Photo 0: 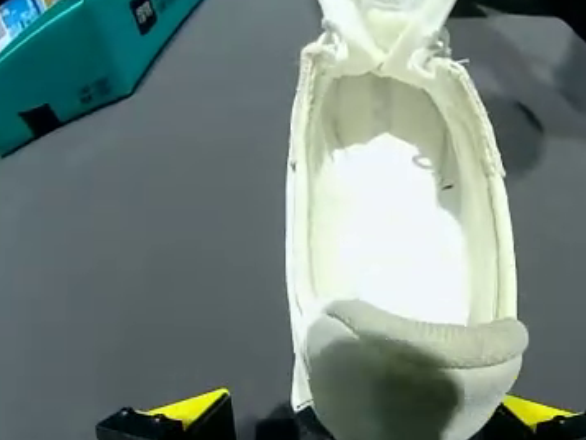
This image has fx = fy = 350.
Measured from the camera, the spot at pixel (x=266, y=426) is 15.3 cm away.
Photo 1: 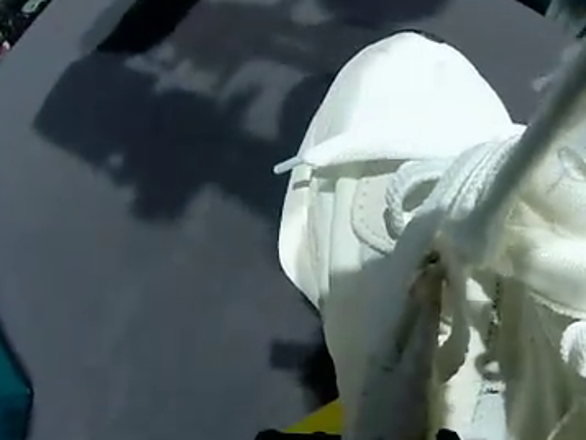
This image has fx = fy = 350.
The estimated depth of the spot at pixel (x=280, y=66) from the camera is 27.7 cm.
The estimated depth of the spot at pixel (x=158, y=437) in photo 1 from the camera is 21.5 cm.
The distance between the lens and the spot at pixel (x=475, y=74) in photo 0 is 28.3 cm.
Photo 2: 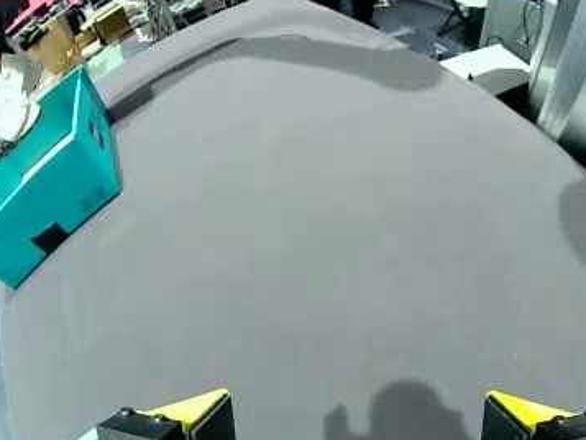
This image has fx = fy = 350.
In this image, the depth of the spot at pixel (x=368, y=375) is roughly 30.7 cm.
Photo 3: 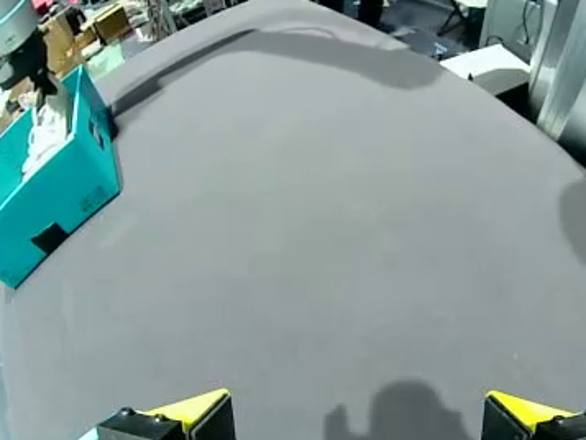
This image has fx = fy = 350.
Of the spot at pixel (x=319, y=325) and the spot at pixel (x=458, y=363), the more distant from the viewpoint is the spot at pixel (x=319, y=325).
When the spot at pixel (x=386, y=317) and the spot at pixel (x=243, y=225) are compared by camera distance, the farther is the spot at pixel (x=243, y=225).
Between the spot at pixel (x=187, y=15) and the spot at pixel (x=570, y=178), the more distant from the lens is the spot at pixel (x=187, y=15).
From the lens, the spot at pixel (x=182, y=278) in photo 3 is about 41.9 cm away.
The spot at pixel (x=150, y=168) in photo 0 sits 28.0 cm from the camera.
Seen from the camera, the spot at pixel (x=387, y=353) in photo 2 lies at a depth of 31.4 cm.
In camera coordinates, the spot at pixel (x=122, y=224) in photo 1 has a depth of 26.9 cm.
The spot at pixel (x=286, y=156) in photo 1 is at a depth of 25.0 cm.
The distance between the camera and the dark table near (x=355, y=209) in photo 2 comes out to 41.9 cm.
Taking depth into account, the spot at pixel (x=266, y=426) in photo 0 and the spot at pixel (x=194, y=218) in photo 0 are 14.2 cm apart.
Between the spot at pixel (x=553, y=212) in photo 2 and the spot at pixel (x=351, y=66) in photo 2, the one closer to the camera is the spot at pixel (x=553, y=212) in photo 2.
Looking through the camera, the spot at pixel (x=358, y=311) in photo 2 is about 34.6 cm away.
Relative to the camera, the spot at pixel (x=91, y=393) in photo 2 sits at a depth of 35.8 cm.
